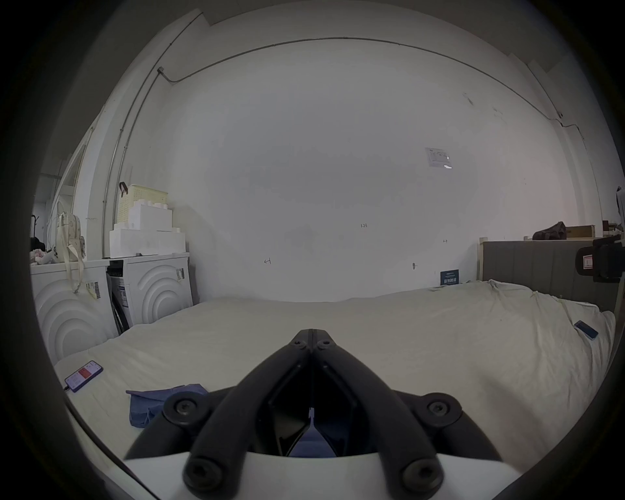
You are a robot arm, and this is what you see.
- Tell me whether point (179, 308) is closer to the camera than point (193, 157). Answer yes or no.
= Yes
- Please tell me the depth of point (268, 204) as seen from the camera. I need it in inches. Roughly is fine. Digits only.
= 47
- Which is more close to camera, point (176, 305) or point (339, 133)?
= point (176, 305)
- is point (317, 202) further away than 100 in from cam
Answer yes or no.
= No
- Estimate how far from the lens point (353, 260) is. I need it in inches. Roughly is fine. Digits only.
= 45
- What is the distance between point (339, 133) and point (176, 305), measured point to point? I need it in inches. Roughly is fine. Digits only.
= 63
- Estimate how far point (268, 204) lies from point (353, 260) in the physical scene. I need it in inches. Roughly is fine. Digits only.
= 26
